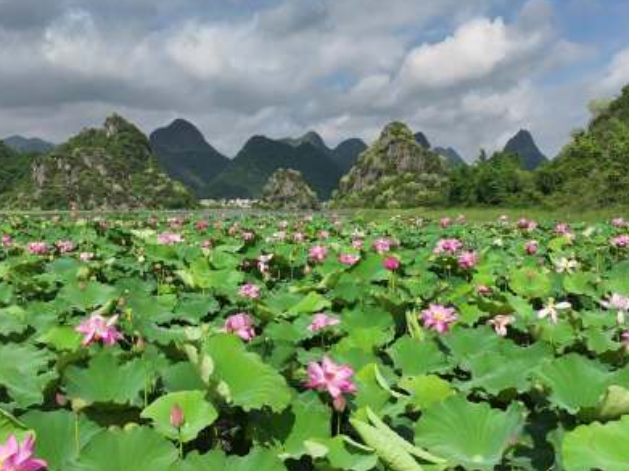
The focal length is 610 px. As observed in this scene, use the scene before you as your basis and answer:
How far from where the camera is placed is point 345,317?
10.5 feet

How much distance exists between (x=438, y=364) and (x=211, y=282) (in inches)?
95.6

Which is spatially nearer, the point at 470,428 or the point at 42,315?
the point at 470,428

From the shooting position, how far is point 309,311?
3.55 metres

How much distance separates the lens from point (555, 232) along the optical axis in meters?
10.8

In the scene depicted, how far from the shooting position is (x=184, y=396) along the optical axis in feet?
5.57

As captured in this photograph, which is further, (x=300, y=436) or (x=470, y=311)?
(x=470, y=311)

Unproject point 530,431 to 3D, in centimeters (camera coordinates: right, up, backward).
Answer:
(63, -58, -180)

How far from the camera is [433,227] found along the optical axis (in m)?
13.1

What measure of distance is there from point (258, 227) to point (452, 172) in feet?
214

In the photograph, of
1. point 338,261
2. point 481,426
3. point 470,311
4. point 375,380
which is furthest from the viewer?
point 338,261

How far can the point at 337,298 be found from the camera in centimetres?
397

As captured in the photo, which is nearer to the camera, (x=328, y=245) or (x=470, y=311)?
(x=470, y=311)

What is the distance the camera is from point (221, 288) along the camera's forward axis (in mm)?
4376

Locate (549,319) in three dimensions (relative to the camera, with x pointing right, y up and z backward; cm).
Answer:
(121, -43, -319)

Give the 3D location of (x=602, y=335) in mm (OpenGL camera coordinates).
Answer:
(1334, -464, -2867)

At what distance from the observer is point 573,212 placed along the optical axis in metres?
31.8

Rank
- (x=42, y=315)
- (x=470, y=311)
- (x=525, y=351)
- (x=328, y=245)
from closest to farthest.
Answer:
(x=525, y=351), (x=42, y=315), (x=470, y=311), (x=328, y=245)

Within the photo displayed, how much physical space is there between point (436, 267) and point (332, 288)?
1.89m

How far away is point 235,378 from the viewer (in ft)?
6.34

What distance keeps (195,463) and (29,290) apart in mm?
3289

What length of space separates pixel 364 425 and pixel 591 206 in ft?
122

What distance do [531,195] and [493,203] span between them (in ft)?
18.8
